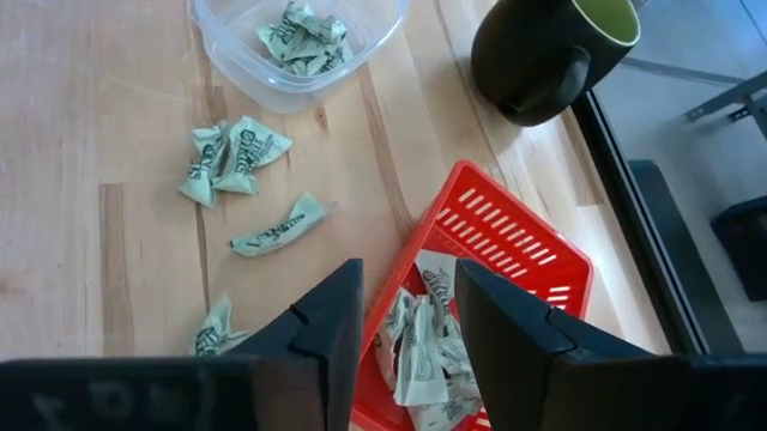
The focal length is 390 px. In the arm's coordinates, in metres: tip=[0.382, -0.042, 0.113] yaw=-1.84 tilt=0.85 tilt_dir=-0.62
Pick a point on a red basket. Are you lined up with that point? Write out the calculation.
Red basket: pixel (481, 226)
Going straight down, the gripper lands at: (316, 332)
Error right in the image ≈ 0.100 m
Error up in the image ≈ 0.070 m
Image right, in the arm's axes = (cos(yaw), sin(yaw)) = (cos(-1.84), sin(-1.84)) = (-0.266, -0.964)
Image up, in the arm's axes = (-sin(yaw), cos(yaw)) = (0.964, -0.266)
Move = error right * image right + error up * image up = 0.100 * (-0.266, -0.964) + 0.070 * (0.964, -0.266) = (0.041, -0.115) m
Goal = tip + move = (0.382, -0.042) + (0.041, -0.115) = (0.423, -0.157) m
Length of the move = sqrt(0.041^2 + (-0.115)^2) = 0.122 m
Lined up (within 0.02 m)? 0.122 >= 0.02, so no
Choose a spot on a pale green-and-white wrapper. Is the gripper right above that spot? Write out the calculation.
Pale green-and-white wrapper: pixel (254, 244)
Going straight down, the gripper lands at: (316, 332)
Error right in the image ≈ -0.041 m
Error up in the image ≈ 0.042 m
Image right, in the arm's axes = (cos(yaw), sin(yaw)) = (cos(-1.84), sin(-1.84)) = (-0.266, -0.964)
Image up, in the arm's axes = (-sin(yaw), cos(yaw)) = (0.964, -0.266)
Move = error right * image right + error up * image up = -0.041 * (-0.266, -0.964) + 0.042 * (0.964, -0.266) = (0.051, 0.028) m
Goal = tip + move = (0.382, -0.042) + (0.051, 0.028) = (0.433, -0.014) m
Length of the move = sqrt(0.051^2 + 0.028^2) = 0.058 m
Lined up (within 0.02 m)? 0.058 >= 0.02, so no
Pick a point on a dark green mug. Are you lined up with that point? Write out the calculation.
Dark green mug: pixel (553, 43)
Going straight down, the gripper lands at: (316, 332)
Error right in the image ≈ 0.134 m
Error up in the image ≈ 0.192 m
Image right, in the arm's axes = (cos(yaw), sin(yaw)) = (cos(-1.84), sin(-1.84)) = (-0.266, -0.964)
Image up, in the arm's axes = (-sin(yaw), cos(yaw)) = (0.964, -0.266)
Move = error right * image right + error up * image up = 0.134 * (-0.266, -0.964) + 0.192 * (0.964, -0.266) = (0.149, -0.180) m
Goal = tip + move = (0.382, -0.042) + (0.149, -0.180) = (0.531, -0.222) m
Length of the move = sqrt(0.149^2 + (-0.180)^2) = 0.234 m
Lined up (within 0.02 m)? 0.234 >= 0.02, so no
